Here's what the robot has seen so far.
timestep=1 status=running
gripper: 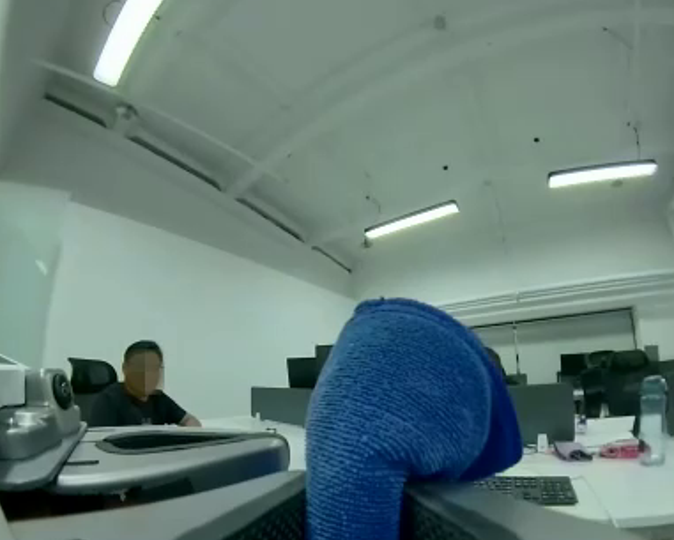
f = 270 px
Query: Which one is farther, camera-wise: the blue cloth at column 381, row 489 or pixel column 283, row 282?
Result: Pixel column 283, row 282.
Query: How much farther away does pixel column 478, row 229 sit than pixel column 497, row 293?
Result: About 0.81 m.
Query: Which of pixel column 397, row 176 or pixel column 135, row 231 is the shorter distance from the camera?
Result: Pixel column 135, row 231.
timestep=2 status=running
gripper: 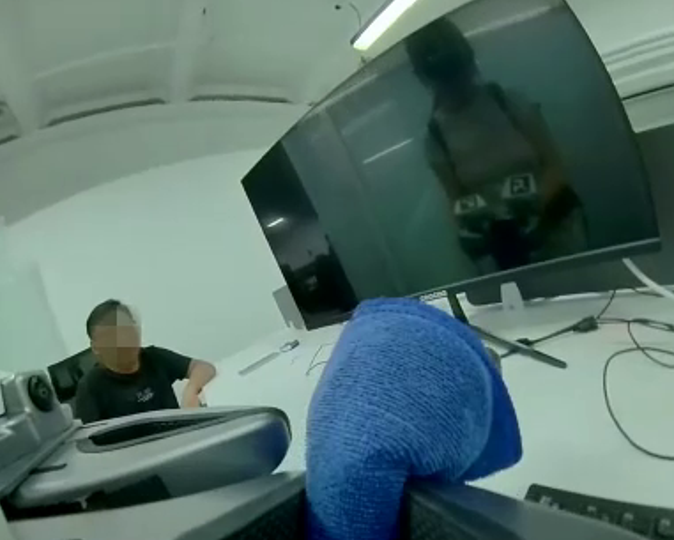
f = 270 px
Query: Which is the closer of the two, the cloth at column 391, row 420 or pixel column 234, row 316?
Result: The cloth at column 391, row 420.
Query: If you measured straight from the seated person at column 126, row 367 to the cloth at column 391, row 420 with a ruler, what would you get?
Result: About 1.23 m.
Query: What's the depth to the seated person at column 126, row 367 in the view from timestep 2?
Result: About 0.88 m.
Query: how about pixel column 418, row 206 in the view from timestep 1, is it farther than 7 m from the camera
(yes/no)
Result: No.
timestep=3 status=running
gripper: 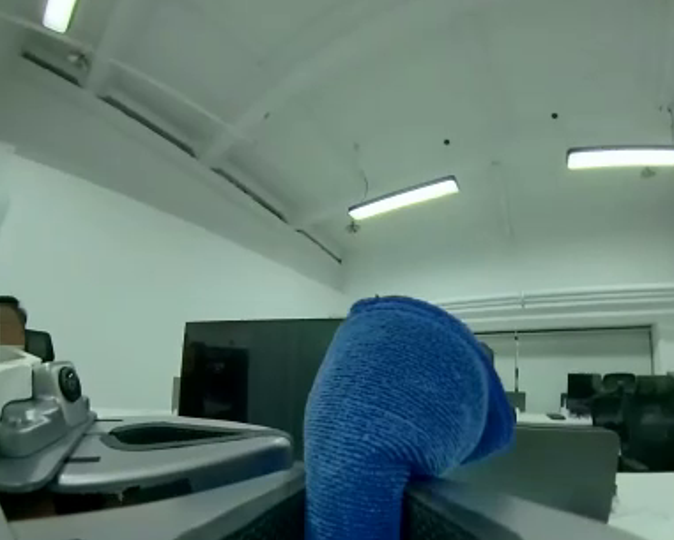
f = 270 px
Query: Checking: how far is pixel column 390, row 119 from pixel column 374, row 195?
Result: About 1.09 m.
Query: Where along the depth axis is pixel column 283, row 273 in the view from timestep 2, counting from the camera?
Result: About 0.56 m.
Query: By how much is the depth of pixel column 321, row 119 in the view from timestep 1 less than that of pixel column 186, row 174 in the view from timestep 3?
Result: 0.40 m.
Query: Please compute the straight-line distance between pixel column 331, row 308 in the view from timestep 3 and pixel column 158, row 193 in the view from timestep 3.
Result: About 2.85 m.
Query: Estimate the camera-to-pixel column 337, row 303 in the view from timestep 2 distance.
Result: About 0.50 m.
